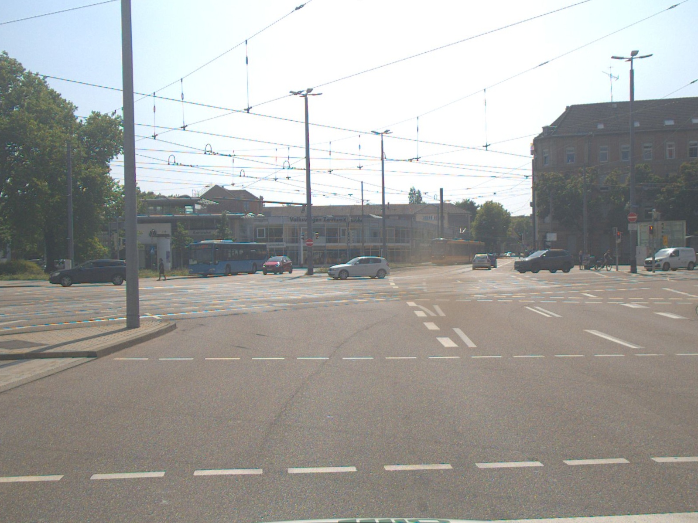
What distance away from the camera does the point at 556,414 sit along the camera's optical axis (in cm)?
697

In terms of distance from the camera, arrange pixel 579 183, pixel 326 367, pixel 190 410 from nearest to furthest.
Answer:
pixel 190 410 → pixel 326 367 → pixel 579 183

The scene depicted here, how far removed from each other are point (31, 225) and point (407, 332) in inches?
2310

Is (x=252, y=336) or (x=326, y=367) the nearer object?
(x=326, y=367)

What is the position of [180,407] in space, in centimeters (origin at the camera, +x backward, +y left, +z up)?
(-724, 173, -143)

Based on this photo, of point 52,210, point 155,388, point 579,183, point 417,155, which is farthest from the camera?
point 579,183

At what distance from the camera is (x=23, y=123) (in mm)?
63622

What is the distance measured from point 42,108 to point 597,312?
63859 millimetres

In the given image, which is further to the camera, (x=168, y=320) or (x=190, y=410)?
(x=168, y=320)

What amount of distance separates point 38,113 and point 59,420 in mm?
71544

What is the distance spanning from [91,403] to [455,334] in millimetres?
8483

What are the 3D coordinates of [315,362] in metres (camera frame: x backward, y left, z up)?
(-10.51, 0.50, -1.44)

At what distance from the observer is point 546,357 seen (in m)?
11.2

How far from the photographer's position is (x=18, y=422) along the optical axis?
6.69m

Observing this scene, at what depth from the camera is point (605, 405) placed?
24.4ft

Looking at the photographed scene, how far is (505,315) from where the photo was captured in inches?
729

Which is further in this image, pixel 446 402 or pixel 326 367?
pixel 326 367

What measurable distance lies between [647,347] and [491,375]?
4542 millimetres

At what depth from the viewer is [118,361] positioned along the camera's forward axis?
1056 centimetres

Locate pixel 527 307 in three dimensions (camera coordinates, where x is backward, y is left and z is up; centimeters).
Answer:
(-2104, -535, -130)

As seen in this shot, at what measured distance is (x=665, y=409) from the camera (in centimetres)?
728

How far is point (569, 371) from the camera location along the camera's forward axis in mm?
9659

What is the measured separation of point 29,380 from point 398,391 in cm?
462
